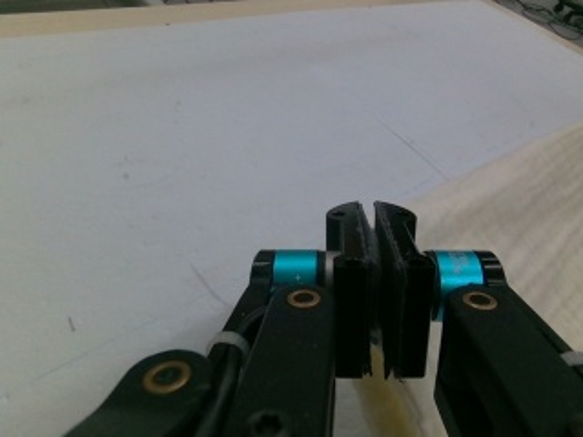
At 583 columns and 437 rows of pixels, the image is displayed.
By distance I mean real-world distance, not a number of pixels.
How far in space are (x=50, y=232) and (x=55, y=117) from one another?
73 mm

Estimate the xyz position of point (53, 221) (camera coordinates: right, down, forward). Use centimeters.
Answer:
(-9.2, 0.1, 16.2)

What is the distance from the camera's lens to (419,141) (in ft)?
0.783

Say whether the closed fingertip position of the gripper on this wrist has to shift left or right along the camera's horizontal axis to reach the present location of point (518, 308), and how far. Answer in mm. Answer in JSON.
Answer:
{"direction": "right", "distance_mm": 19}

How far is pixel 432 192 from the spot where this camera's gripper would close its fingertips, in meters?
0.113

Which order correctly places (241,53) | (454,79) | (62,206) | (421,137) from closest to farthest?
(62,206) < (421,137) < (241,53) < (454,79)

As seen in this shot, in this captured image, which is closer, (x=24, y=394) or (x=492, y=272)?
(x=492, y=272)

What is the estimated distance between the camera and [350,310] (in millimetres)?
79

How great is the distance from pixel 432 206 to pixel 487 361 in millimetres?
145

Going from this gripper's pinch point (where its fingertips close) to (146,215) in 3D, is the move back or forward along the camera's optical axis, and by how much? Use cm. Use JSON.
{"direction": "forward", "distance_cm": 5.8}

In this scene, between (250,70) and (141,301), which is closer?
(141,301)

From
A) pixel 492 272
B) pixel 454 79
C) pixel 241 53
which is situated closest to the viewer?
pixel 492 272

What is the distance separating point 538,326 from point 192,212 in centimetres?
14.1

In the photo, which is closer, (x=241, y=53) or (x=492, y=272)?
(x=492, y=272)

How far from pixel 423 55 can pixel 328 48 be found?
0.087m

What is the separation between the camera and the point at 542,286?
0.171 m

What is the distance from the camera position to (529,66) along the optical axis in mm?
354

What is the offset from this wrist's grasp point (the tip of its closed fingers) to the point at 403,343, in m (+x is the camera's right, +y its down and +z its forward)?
(0.002, 0.017, -0.035)

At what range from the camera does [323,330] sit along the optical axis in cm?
6.3

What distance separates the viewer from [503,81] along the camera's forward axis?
321 millimetres

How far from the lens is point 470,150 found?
242mm

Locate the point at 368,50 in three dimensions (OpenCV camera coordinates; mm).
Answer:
(63, -136, 313)

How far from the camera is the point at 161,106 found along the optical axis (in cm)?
22.1

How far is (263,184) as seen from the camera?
7.58 inches

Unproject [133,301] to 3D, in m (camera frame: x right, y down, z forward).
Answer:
(-0.055, 0.029, 0.144)

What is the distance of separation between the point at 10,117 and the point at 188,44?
0.119 m

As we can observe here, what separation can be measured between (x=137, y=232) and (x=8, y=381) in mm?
63
